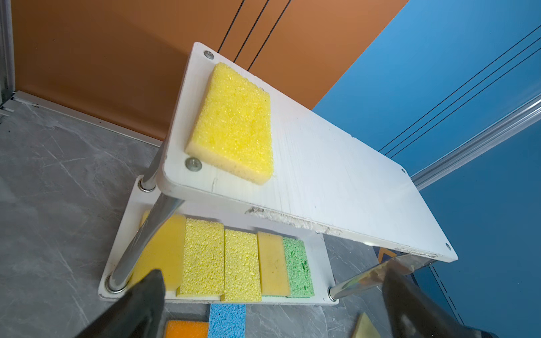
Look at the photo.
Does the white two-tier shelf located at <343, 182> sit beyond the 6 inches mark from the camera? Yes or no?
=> yes
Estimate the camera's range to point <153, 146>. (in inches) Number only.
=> 22.4
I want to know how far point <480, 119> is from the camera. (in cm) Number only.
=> 70.1
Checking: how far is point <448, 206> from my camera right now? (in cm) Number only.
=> 80.3
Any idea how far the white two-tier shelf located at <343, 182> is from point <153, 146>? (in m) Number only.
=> 0.484
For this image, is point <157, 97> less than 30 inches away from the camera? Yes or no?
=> yes
